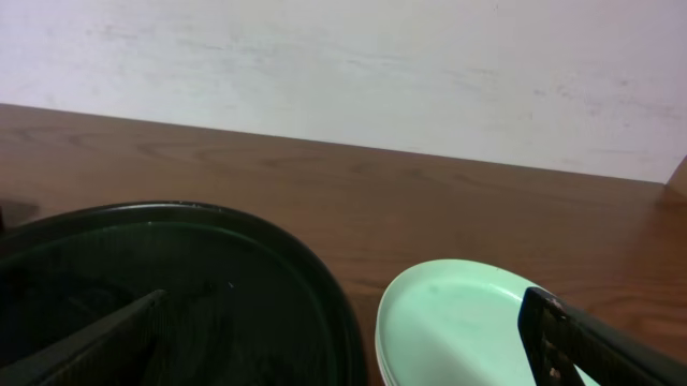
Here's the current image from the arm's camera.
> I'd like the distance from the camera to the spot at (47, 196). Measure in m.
About 0.401 metres
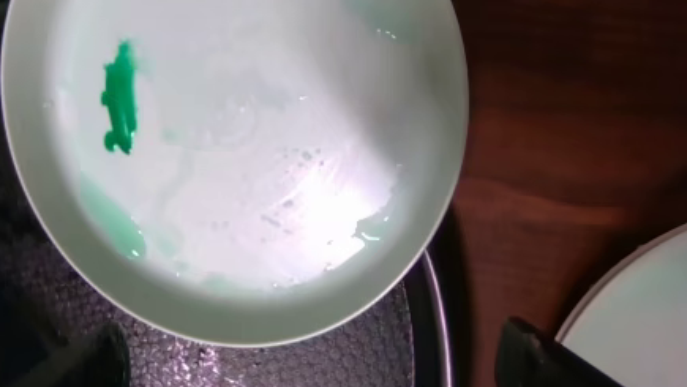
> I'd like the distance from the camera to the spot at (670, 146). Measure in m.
About 0.207 metres
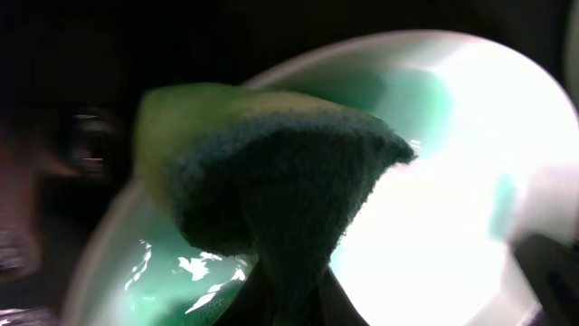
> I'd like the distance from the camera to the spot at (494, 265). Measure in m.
About 0.141 metres
